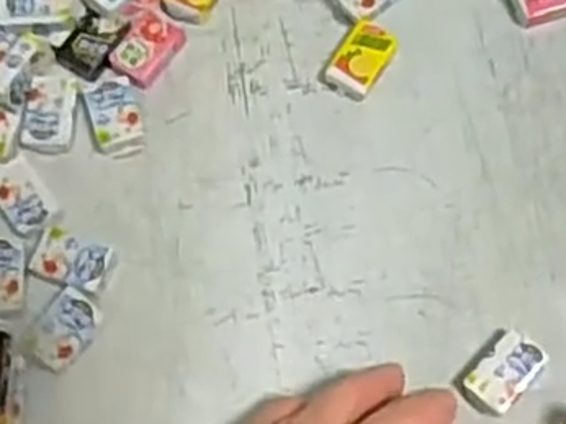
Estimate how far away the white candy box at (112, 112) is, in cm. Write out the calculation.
Opposite edges: (113, 78), (113, 156)
True size ≈ 2.8 cm
Apparent size = 156 - 78 = 78 px
Focal length ≈ 1020 px
Distance = focal length · true size / apparent size = 1020 · 2.8 / 78 = 36.6 cm
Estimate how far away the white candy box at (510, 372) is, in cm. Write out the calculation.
Opposite edges: (533, 340), (476, 403)
True size ≈ 2.8 cm
Apparent size = √((533 - 476)² + (403 - 340)²) = 85 px
Distance = focal length · true size / apparent size = 1020 · 2.8 / 85 = 33.6 cm
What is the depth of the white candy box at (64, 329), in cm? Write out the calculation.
Opposite edges: (90, 298), (37, 362)
True size ≈ 2.7 cm
Apparent size = √((90 - 37)² + (362 - 298)²) = 83 px
Distance = focal length · true size / apparent size = 1020 · 2.7 / 83 = 33.2 cm
